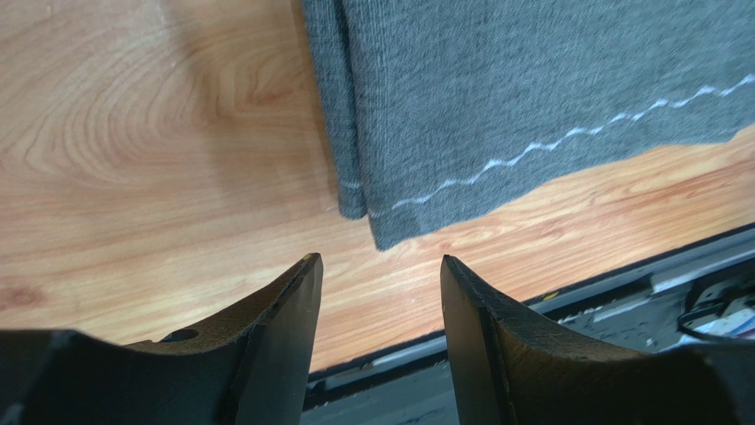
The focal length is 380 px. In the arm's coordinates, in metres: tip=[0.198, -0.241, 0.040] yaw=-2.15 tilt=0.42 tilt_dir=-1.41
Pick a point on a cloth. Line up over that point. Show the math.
Cloth: at (488, 95)
Where the gripper would land: (370, 242)
Error right in the picture: about 0.051 m
Error up in the picture: about 0.055 m
Picture right, in the arm's axes = (cos(yaw), sin(yaw)) = (cos(-2.15), sin(-2.15)) = (-0.547, -0.837)
Picture up, in the arm's axes = (-sin(yaw), cos(yaw)) = (0.837, -0.547)
Move = error right * picture right + error up * picture up = 0.051 * (-0.547, -0.837) + 0.055 * (0.837, -0.547) = (0.018, -0.073) m
New position = tip + move = (0.198, -0.241) + (0.018, -0.073) = (0.216, -0.314) m
Length of the move = sqrt(0.018^2 + (-0.073)^2) = 0.075 m
Lined up before the move (within 0.02 m)? 0.075 >= 0.02, so no
